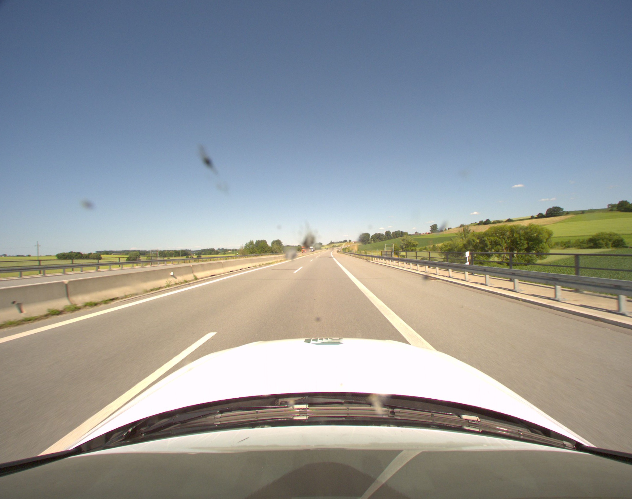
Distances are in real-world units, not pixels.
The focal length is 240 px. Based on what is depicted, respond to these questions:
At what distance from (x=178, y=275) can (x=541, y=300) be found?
44.7 ft

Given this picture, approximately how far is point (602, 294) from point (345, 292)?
700cm

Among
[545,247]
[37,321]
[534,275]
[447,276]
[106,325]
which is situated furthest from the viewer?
[545,247]

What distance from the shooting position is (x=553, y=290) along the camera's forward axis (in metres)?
7.26

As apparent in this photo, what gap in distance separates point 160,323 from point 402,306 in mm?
5735

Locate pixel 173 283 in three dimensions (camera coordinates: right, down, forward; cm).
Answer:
(-658, 159, 1062)

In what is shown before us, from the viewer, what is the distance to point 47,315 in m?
5.73

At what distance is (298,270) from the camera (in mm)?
18231

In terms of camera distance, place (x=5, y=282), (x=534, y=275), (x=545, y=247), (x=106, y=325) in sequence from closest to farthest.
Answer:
(x=106, y=325) < (x=534, y=275) < (x=5, y=282) < (x=545, y=247)

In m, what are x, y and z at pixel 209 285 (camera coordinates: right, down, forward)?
(-5.01, 1.68, 10.69)

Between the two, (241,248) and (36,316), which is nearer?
(36,316)

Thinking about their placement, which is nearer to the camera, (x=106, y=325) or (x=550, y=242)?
(x=106, y=325)

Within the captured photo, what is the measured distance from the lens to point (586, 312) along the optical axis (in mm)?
5056

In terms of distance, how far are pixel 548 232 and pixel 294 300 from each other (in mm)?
93162

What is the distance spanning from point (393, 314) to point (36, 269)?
83.2 ft

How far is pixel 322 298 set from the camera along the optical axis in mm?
7575

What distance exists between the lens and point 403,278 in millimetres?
12222

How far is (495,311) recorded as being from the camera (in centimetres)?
557

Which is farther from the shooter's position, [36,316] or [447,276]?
[447,276]

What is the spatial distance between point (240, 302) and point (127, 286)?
15.2 feet

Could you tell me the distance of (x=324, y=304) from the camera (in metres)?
6.62

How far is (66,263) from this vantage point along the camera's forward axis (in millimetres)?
20265

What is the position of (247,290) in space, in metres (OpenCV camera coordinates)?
(-2.84, 1.64, 9.21)
